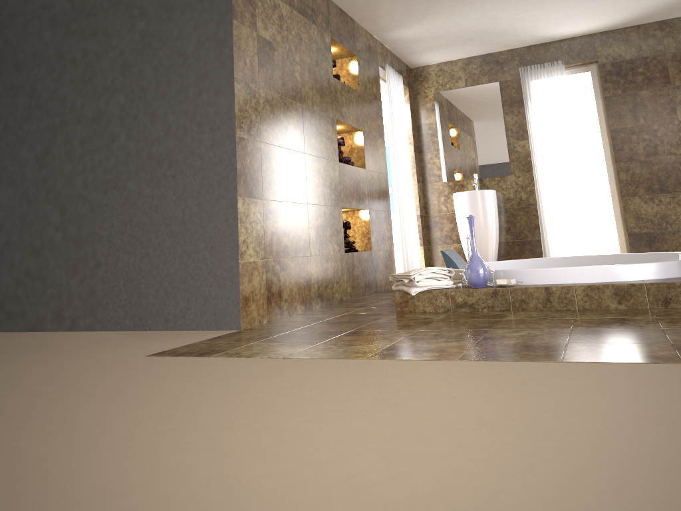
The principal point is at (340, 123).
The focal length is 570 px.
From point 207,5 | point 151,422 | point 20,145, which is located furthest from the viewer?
point 20,145

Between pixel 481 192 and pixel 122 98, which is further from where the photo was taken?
pixel 481 192

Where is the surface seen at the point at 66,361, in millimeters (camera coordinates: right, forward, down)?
(-1168, 2448, 1015)

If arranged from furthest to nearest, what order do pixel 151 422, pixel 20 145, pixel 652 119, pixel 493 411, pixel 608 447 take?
pixel 652 119, pixel 20 145, pixel 151 422, pixel 493 411, pixel 608 447

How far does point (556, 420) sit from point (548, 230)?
16.9ft

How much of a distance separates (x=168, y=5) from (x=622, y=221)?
4931mm

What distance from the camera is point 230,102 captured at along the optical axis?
11.1 ft

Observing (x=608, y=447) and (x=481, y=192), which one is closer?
(x=608, y=447)

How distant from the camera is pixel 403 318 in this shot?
123 inches

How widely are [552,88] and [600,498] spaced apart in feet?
19.2

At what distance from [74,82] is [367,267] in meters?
2.69

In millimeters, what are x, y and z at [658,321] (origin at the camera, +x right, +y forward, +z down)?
(1361, 2458, 845)

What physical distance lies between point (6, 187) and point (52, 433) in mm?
3130

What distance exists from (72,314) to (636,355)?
10.5ft

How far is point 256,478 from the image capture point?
1.03 meters

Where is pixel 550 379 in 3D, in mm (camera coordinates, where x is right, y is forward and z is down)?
(582, 1590, 709)

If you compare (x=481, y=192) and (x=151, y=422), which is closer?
(x=151, y=422)

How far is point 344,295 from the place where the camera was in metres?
4.34

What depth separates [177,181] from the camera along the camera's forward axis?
11.3ft

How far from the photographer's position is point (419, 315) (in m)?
3.19

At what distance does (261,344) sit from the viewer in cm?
255

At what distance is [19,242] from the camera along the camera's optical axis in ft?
12.8

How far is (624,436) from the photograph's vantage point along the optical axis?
1115 millimetres
